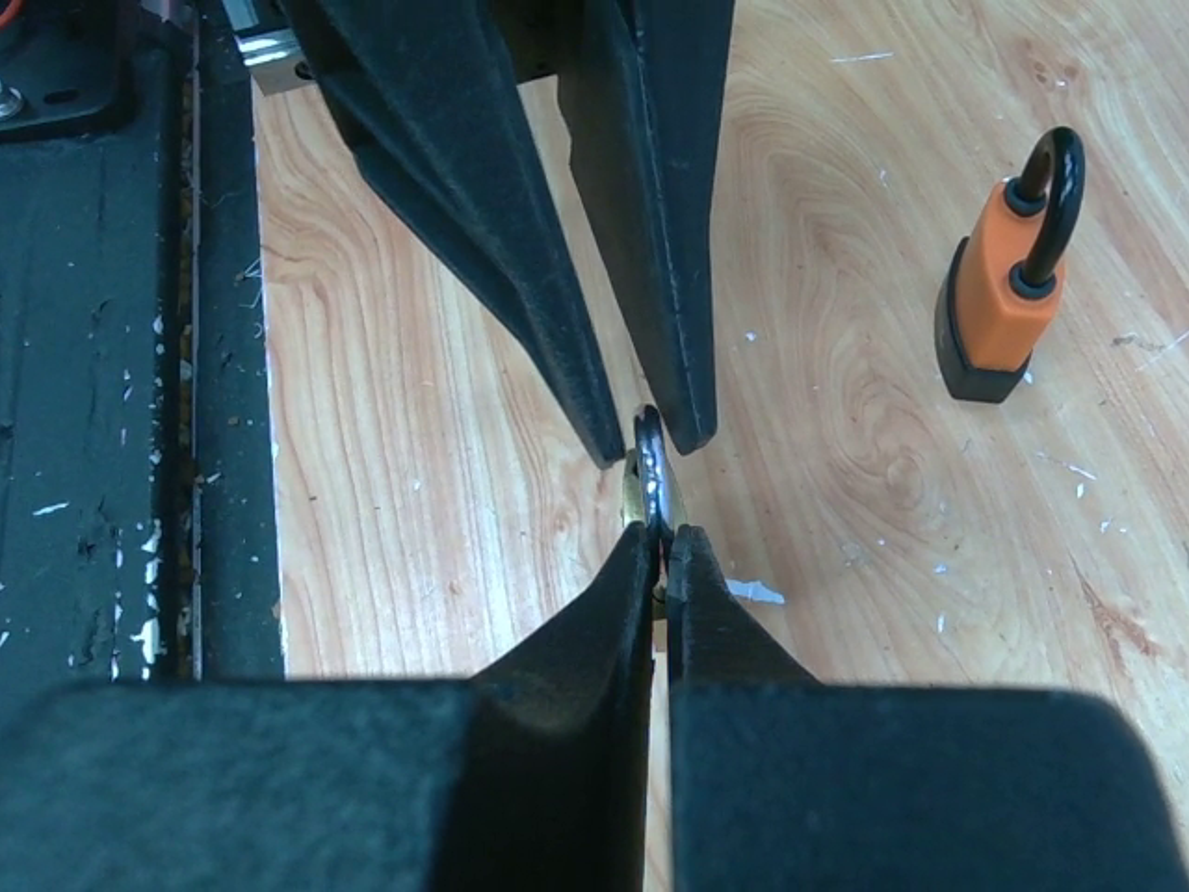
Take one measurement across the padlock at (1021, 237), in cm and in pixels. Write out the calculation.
True size ≈ 7.4 cm
Edge pixels: (962, 399), (1063, 127)
Size in pixels = √((1063 − 962)² + (399 − 127)²) = 290 px
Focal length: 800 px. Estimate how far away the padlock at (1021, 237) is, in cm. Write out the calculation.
Depth = focal length × true size / size in pixels = 800 × 7.4 / 290 = 20.4 cm
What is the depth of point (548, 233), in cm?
11.6
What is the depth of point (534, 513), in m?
0.213
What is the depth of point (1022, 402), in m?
0.224
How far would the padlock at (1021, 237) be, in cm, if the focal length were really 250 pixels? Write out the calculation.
Depth = focal length × true size / size in pixels = 250 × 7.4 / 290 = 6.4 cm
